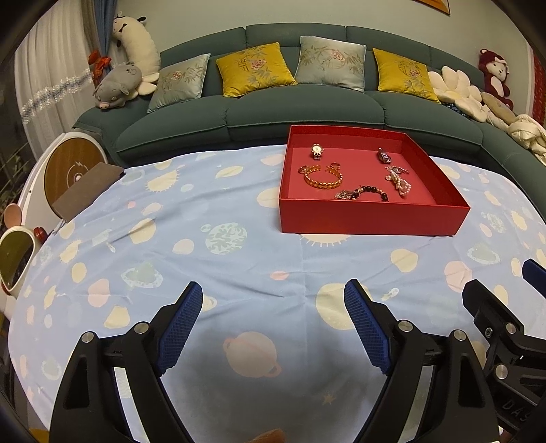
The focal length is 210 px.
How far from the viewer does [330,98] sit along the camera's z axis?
31.15 inches

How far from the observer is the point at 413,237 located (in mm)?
217

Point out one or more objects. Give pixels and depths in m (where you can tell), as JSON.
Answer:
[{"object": "dark bead bracelet", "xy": [370, 192]}, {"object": "green sofa", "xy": [307, 112], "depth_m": 0.775}, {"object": "gold chain bangle", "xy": [323, 178]}, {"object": "dark watch", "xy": [383, 156], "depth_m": 0.332}, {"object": "small ring", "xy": [334, 166]}, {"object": "shallow red tray", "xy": [371, 218], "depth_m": 0.208}]

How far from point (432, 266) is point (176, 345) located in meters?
0.25

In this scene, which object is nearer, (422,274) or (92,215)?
(422,274)

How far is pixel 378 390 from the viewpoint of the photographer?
0.377 feet

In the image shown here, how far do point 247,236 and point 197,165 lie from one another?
0.743 ft

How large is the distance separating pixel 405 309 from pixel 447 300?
56mm

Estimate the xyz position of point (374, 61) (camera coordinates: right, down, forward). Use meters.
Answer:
(0.642, -1.080, 0.920)

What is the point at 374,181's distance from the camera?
0.30 meters

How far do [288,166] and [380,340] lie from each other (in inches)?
10.29

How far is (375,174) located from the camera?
1.032ft

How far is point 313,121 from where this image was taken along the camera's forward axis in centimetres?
78.3

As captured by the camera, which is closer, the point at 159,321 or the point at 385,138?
the point at 159,321

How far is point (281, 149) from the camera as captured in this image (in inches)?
15.61

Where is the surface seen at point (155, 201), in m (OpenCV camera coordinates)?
(-0.202, -0.047, 0.316)

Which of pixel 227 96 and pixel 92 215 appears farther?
pixel 227 96

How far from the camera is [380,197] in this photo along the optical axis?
0.893 ft
